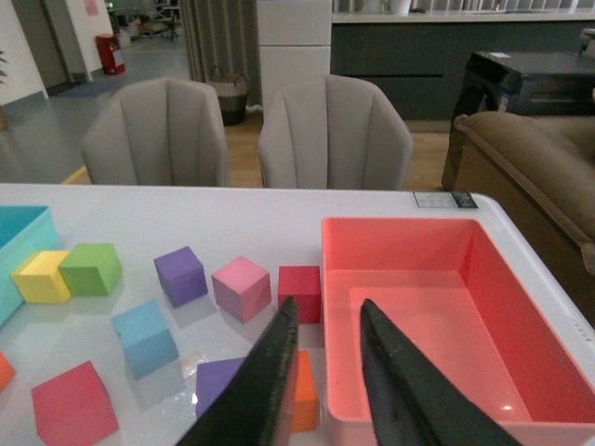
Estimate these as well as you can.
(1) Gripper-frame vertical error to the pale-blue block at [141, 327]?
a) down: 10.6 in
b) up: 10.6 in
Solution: a
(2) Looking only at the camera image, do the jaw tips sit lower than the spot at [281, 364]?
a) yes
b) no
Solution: b
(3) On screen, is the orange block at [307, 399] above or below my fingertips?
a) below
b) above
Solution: a
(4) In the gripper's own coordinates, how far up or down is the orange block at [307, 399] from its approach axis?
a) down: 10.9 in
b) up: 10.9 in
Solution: a
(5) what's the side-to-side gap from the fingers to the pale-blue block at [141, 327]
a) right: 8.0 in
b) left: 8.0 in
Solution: b
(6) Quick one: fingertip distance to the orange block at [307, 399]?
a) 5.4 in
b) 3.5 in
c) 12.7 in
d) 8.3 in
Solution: c
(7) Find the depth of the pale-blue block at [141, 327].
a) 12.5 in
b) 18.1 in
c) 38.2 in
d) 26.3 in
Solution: b
